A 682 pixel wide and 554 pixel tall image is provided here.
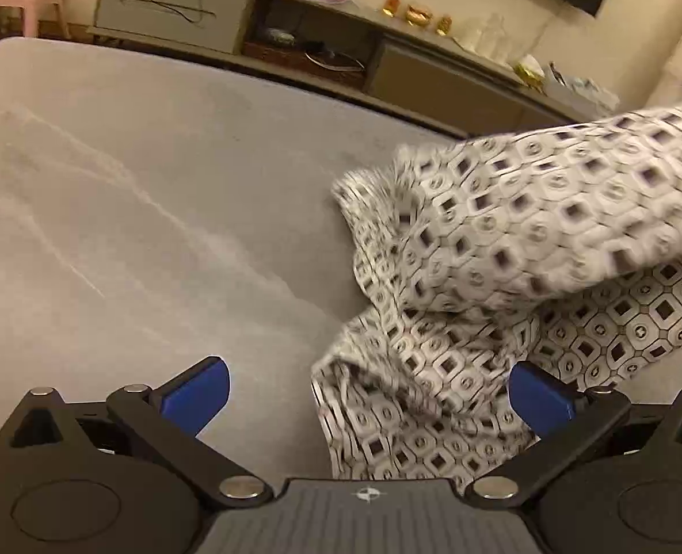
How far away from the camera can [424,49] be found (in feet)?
4.347

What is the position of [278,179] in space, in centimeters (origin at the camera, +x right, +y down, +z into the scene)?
(-5.3, -8.2, 35.6)

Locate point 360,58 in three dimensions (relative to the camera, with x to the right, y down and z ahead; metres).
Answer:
(0.066, -0.824, 1.495)

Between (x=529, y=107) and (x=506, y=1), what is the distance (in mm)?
506

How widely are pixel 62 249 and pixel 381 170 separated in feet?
1.007

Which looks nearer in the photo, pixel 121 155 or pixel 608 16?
pixel 121 155

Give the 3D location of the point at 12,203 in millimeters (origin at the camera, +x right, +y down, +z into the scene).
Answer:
(-230, -48, 234)

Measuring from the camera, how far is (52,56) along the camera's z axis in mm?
407

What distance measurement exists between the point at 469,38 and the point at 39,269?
5.506 feet

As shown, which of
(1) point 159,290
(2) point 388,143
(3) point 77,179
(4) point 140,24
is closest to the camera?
(1) point 159,290

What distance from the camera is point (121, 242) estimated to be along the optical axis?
0.249 m

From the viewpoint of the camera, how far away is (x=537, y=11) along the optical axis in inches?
55.49

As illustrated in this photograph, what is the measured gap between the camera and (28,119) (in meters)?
0.303

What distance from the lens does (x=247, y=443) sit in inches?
7.45

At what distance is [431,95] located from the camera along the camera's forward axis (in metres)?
1.392

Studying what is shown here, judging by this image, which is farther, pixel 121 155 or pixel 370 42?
pixel 370 42

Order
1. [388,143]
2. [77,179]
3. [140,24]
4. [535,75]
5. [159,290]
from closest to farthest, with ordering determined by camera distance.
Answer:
1. [159,290]
2. [77,179]
3. [388,143]
4. [140,24]
5. [535,75]

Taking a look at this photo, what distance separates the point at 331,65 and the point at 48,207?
54.25 inches

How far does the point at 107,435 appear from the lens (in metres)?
0.082

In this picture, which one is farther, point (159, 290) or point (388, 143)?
point (388, 143)

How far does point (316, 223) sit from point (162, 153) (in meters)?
0.144

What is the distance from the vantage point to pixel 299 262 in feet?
0.956

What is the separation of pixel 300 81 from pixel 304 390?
139.6 cm
